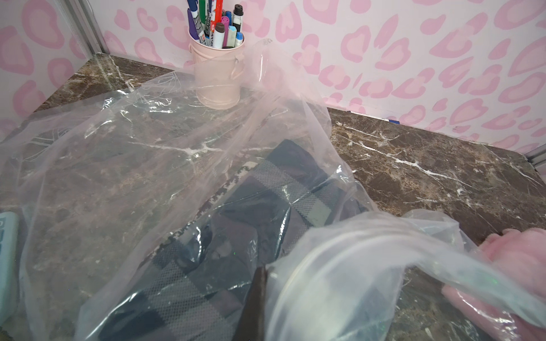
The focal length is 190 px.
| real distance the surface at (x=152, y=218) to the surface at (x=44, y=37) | 39 centimetres. |
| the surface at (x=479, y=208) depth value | 39 centimetres. |
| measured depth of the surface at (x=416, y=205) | 37 centimetres. |
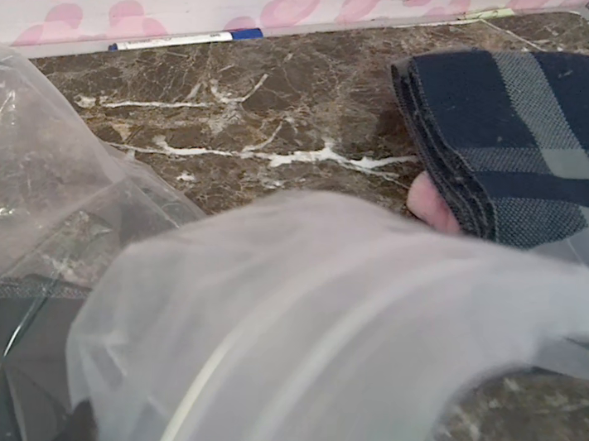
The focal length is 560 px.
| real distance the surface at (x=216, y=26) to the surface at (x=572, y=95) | 27 centimetres. |
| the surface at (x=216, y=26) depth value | 50 centimetres. |
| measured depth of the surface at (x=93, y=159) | 36 centimetres. |
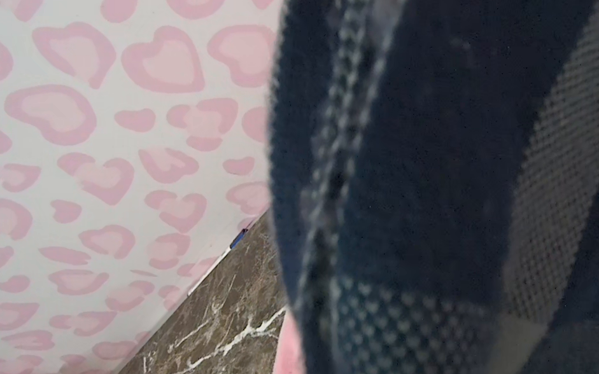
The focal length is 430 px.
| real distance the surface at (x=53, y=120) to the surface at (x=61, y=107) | 2 centimetres. |
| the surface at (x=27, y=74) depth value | 46 centimetres. |
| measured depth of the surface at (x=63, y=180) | 55 centimetres. |
